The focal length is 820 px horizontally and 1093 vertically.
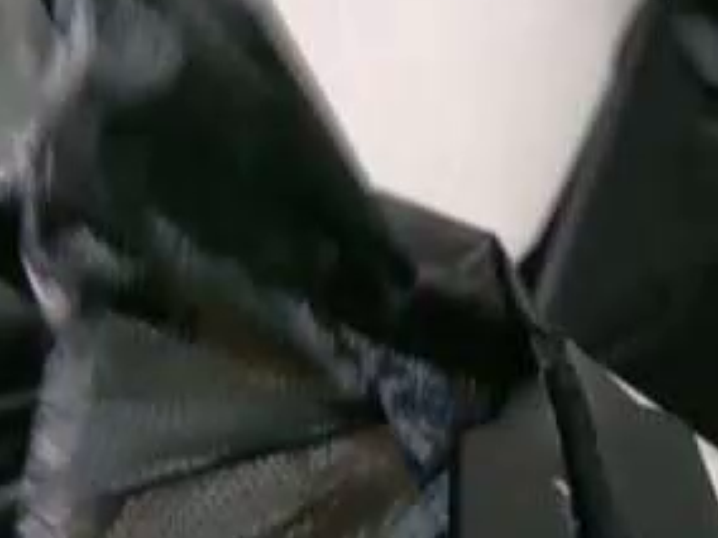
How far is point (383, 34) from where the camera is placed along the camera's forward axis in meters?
0.47

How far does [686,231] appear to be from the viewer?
0.38m

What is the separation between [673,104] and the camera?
0.38 m

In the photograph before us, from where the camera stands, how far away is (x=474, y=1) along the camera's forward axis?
0.44 meters

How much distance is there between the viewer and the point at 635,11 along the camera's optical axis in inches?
15.57

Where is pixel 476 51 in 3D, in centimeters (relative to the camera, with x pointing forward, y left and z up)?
(44.4, -6.3, 8.6)

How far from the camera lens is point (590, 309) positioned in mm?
407

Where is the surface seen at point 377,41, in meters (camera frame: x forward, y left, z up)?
(0.468, -0.012, 0.093)

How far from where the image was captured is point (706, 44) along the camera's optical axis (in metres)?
0.37

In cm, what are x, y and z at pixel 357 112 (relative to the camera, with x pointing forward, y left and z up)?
(48.1, -0.1, 6.6)

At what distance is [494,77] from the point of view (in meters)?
0.44

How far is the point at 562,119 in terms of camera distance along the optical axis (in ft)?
1.41
